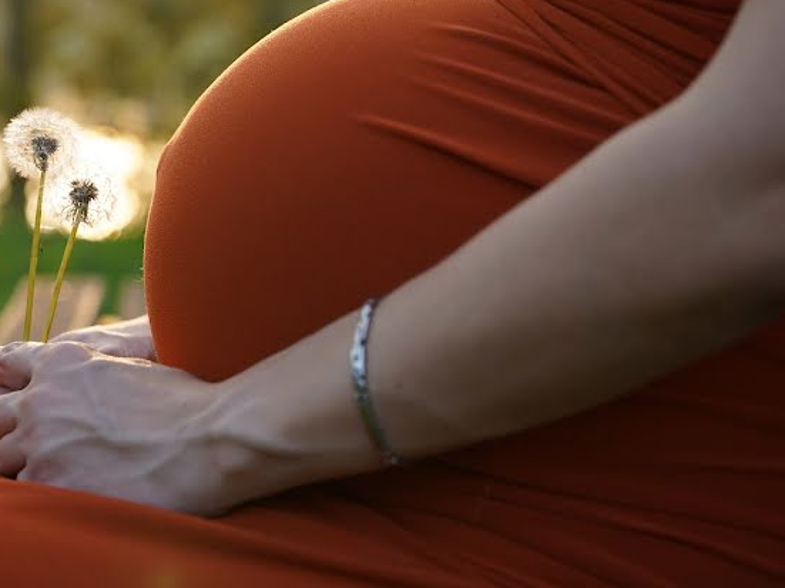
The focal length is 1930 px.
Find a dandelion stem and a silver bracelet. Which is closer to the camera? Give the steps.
Dandelion stem: at (34, 258), depth: about 88.9 cm
Silver bracelet: at (365, 387), depth: about 71.4 cm
Comparison: 71.4 < 88.9
Answer: silver bracelet
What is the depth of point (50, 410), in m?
0.781
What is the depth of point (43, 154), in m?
0.921
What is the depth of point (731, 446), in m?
0.728
